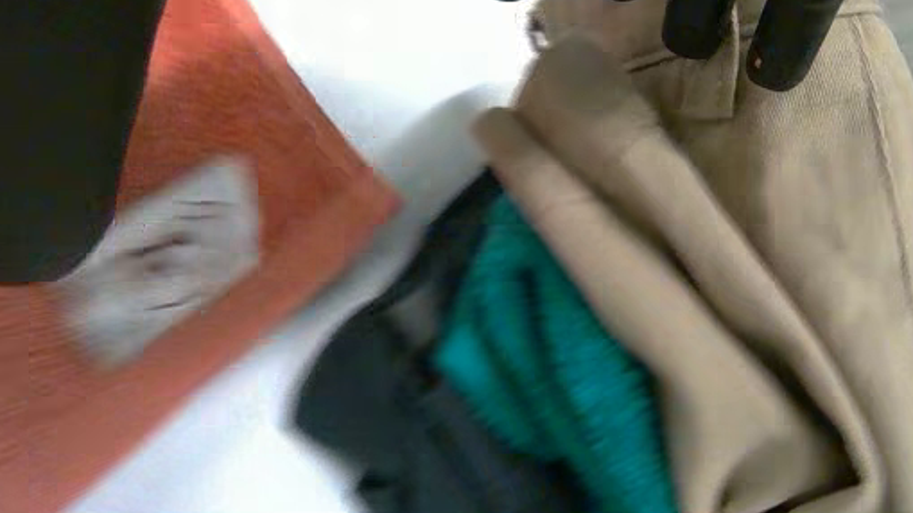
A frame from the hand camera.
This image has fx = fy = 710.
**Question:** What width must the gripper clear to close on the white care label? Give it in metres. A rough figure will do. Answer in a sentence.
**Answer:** The physical width of the white care label comes out to 0.03 metres.

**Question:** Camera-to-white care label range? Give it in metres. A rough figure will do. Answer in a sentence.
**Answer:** As far as I can tell, the white care label is 0.20 metres from the camera.

